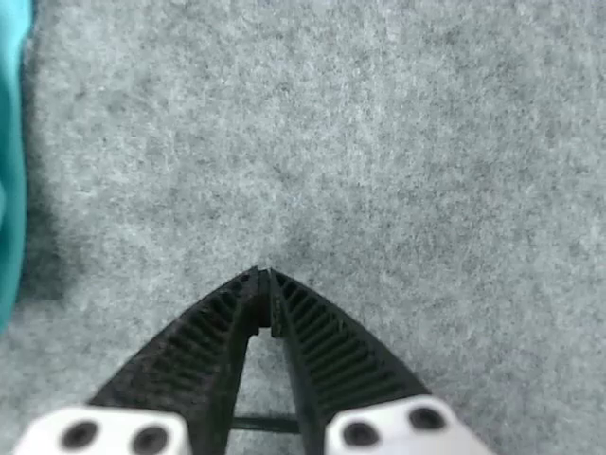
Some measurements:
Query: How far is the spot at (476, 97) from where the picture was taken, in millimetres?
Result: 154 mm.
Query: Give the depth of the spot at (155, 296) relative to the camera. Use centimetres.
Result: 14.3 cm.
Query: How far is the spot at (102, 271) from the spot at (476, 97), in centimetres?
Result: 14.2 cm.
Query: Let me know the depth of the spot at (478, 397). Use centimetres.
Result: 15.2 cm.
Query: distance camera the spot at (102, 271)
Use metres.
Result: 0.142 m.
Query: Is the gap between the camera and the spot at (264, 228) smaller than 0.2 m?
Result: Yes.
